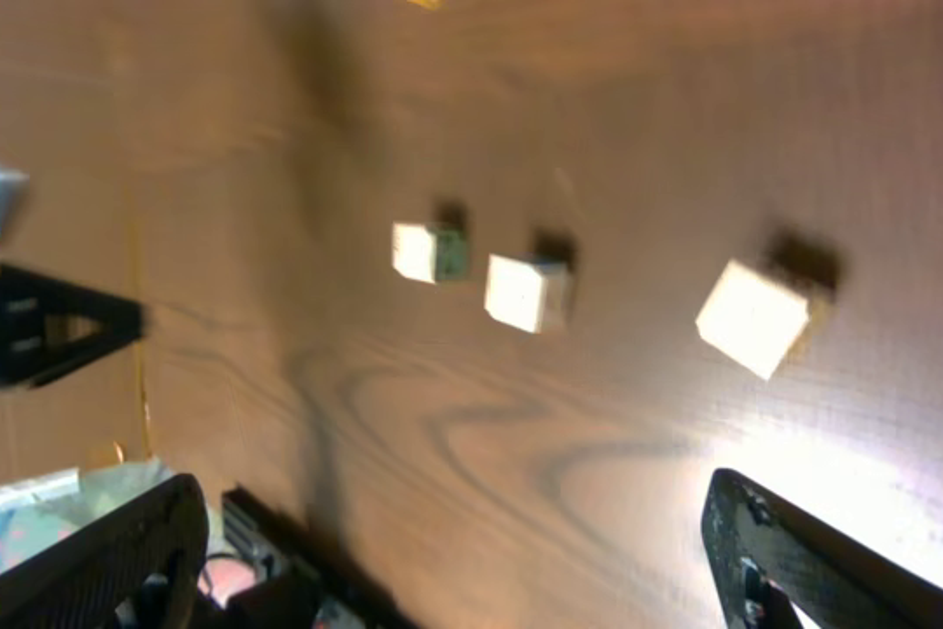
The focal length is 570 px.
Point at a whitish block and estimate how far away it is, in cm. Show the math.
Position in the image: (753, 317)
Edge pixels: (730, 357), (774, 281)
Size in pixels = √((774 - 730)² + (357 - 281)²) = 88 px
Real size ≈ 3.3 cm
Distance = focal length × real size / size in pixels = 570 × 3.3 / 88 = 21.4 cm
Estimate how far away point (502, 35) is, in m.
0.311
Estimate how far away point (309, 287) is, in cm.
49.2
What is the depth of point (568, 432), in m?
0.308
